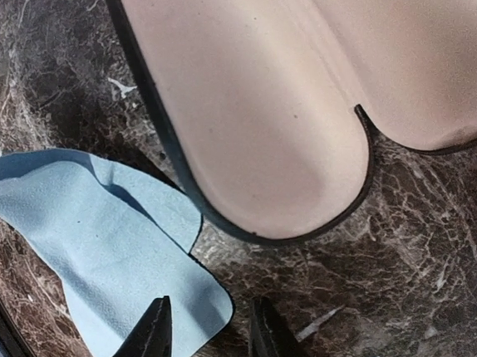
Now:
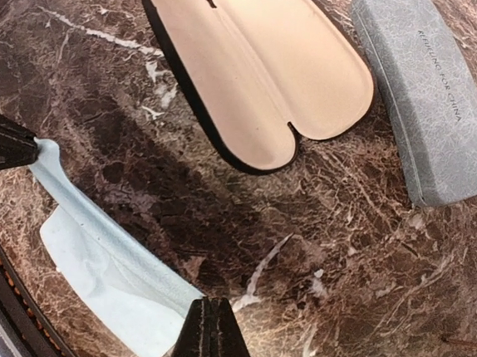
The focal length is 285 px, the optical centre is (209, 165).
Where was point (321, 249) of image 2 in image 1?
[385, 330]
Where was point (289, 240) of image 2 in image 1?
[337, 314]
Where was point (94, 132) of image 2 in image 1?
[50, 121]
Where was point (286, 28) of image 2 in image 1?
out of view
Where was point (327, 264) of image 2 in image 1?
[390, 350]
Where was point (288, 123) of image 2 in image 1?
[356, 107]
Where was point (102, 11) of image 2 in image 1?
out of view
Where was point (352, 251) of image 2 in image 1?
[432, 332]
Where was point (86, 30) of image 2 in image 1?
out of view
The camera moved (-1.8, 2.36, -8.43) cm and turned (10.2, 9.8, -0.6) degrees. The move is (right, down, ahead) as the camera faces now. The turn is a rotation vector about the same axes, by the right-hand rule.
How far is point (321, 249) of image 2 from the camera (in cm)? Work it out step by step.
Match in image 1: (385, 330)
Lens distortion: too large to triangulate
Depth ≈ 16.1 cm
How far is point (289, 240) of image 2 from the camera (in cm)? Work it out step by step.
Match in image 1: (337, 314)
Lens distortion: too large to triangulate
Depth ≈ 16.6 cm
